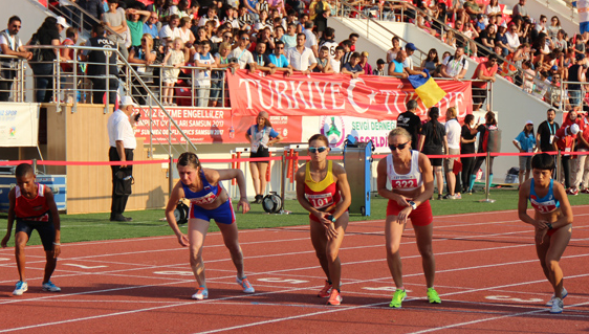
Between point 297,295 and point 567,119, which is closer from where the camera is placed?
point 297,295

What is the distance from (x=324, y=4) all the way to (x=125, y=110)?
12389 millimetres

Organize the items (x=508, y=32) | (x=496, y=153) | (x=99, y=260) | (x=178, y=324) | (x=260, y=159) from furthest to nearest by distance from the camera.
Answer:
(x=508, y=32) > (x=496, y=153) > (x=260, y=159) > (x=99, y=260) > (x=178, y=324)

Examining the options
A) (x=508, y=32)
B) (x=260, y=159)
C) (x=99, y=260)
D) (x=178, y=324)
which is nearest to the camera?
(x=178, y=324)

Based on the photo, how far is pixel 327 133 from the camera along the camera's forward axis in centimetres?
2450

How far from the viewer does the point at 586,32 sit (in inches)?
1451

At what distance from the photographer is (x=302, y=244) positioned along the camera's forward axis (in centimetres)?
1485

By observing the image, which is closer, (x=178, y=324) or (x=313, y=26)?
(x=178, y=324)

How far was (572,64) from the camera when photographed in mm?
33764

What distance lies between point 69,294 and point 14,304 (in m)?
0.70

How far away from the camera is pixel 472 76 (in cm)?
2995

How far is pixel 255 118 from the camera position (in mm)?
23129

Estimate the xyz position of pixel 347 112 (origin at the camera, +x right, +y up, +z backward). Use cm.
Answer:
(135, 139, -2511)

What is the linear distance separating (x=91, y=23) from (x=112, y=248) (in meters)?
9.82

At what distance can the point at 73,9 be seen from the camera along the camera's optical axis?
23.2m

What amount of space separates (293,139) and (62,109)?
6.50 m

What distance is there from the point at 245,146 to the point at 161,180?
3.41 meters

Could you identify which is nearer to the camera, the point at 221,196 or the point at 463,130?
the point at 221,196

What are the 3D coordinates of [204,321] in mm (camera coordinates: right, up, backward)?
(-822, -1423, -8998)

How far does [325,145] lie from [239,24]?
16.6 m

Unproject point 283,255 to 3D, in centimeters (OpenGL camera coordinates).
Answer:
(-15, -124, -1364)

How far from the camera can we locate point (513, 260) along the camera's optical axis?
13202mm

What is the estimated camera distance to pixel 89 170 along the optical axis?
63.2 feet
